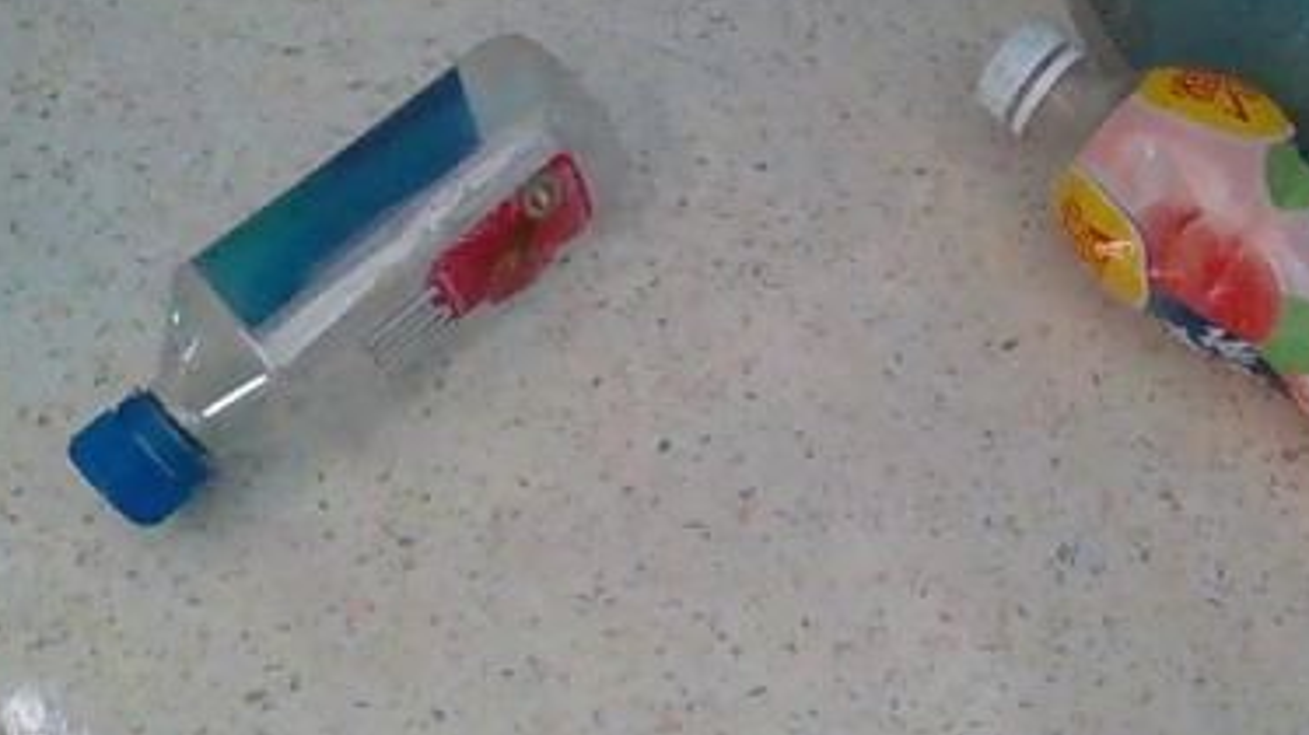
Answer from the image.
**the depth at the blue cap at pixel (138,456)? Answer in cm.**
33.8cm

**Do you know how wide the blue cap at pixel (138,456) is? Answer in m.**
0.028m

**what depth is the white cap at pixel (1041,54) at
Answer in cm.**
38.8cm

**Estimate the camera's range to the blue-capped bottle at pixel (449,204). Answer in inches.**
14.1in

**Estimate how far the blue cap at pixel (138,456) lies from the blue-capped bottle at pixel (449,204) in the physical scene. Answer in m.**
0.099m

